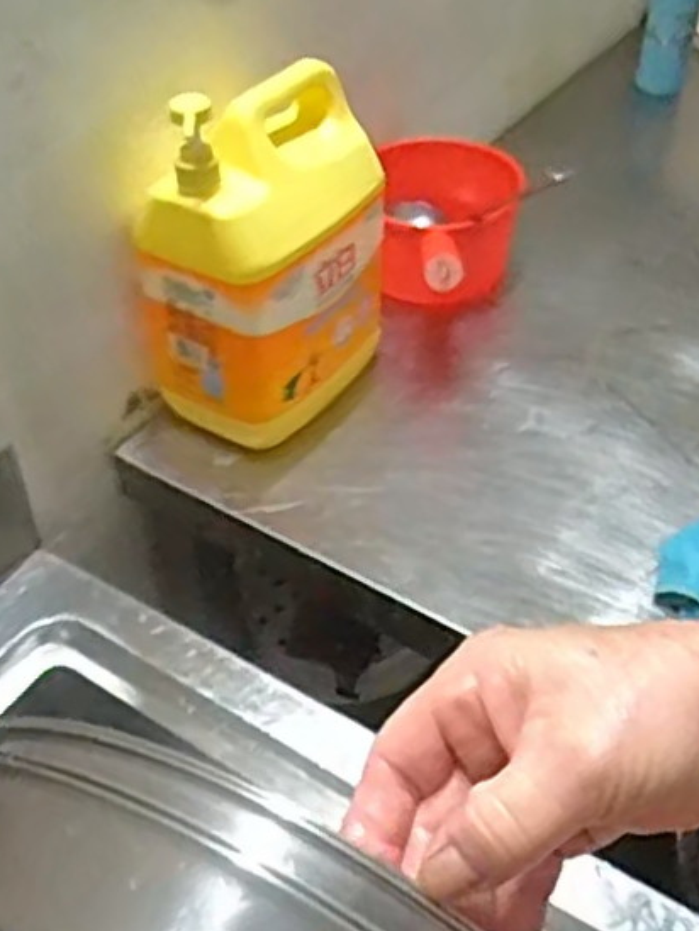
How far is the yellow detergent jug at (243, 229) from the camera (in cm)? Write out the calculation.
Endpoints: (265, 79), (265, 449)
Real span ≈ 30.9 cm
Span in pixels = 449 − 79 = 370 px
Focal length ≈ 1050 px
Distance = focal length × real span / span in pixels = 1050 × 30.9 / 370 = 87.7 cm
